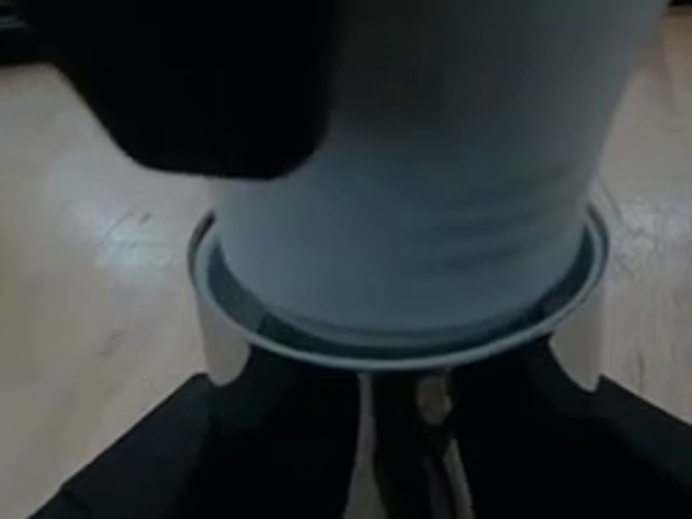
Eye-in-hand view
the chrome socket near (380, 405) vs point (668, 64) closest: chrome socket near (380, 405)
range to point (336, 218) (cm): 6.9
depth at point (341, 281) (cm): 7.4
